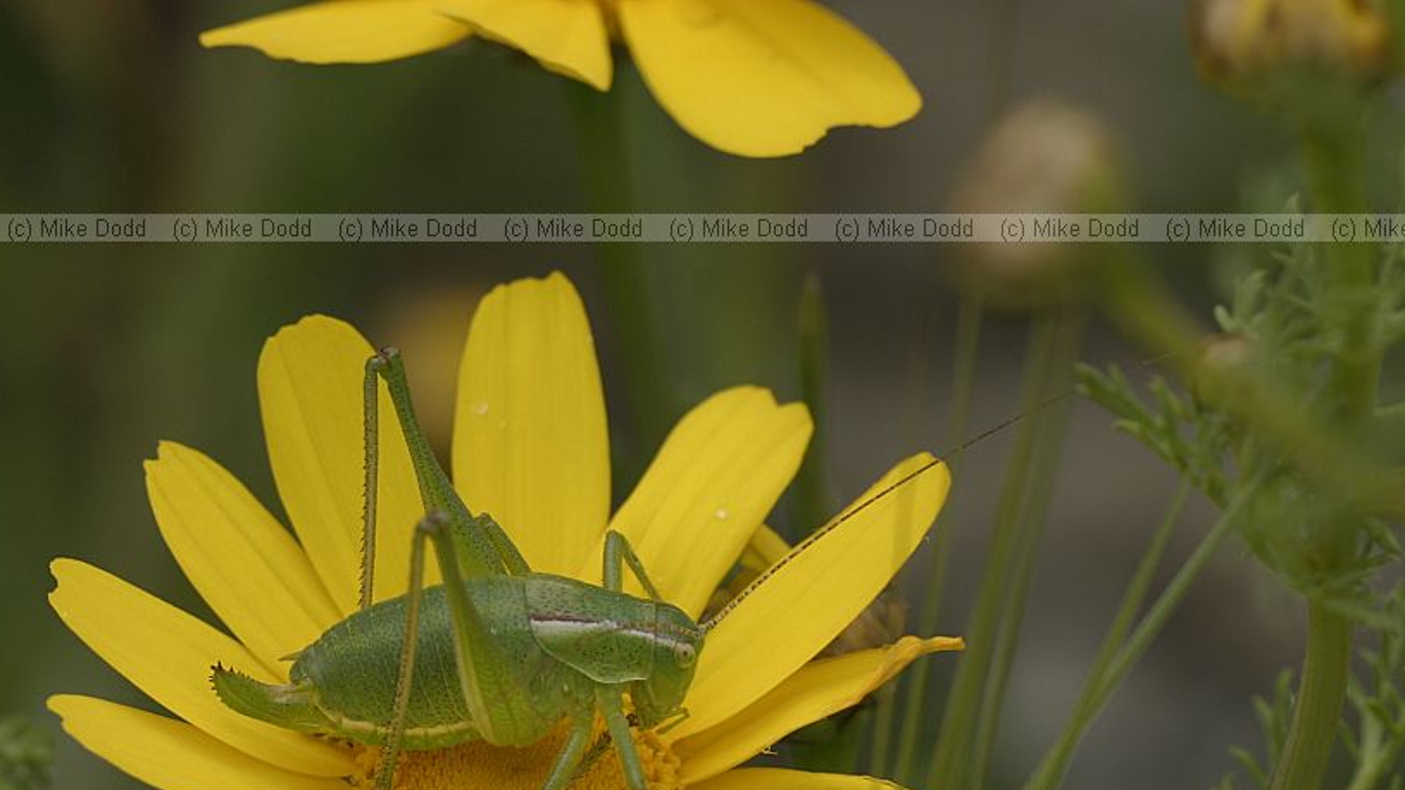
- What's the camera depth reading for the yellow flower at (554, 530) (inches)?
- The camera is 6.5 in from the yellow flower at (554, 530).
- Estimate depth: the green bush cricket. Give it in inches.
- I'd say 5.8 in.
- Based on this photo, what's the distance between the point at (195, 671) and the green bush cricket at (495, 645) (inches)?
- It comes to 0.6 in.
